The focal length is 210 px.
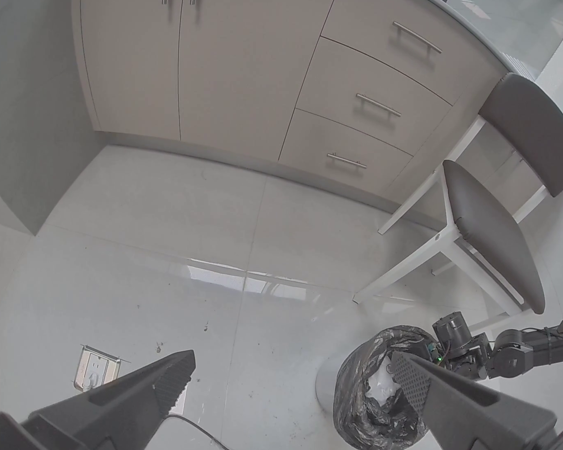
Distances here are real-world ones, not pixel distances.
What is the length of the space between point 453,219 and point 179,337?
67.9cm

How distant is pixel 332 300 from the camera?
62.9 centimetres

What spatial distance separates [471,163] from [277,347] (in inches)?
37.64

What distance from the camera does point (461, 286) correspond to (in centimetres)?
82.9

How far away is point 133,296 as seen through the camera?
486 mm

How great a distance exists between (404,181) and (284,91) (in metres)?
0.560

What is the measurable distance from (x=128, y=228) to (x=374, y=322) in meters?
0.866

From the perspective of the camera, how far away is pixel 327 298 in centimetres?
63.0

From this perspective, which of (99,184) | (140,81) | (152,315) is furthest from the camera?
(99,184)

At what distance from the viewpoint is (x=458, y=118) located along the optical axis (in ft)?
1.726

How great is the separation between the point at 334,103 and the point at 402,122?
8.95 inches

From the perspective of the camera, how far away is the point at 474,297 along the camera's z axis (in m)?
0.816

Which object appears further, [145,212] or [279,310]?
[145,212]

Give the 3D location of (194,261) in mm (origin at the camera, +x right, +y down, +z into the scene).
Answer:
(-260, 104, 594)

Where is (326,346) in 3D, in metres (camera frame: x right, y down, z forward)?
(0.128, 0.346, 0.534)

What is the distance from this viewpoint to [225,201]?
76.0 centimetres

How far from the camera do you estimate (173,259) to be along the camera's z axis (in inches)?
22.87

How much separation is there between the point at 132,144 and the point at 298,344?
103.3 centimetres

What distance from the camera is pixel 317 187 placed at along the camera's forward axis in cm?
93.5

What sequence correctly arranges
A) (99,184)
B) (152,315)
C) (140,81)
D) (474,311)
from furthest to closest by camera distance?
(474,311), (99,184), (140,81), (152,315)

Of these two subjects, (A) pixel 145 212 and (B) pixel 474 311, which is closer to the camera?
(A) pixel 145 212

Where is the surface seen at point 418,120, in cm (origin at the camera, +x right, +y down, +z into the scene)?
(43.0, -34.7, 57.2)

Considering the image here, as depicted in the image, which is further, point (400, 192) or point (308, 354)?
point (400, 192)
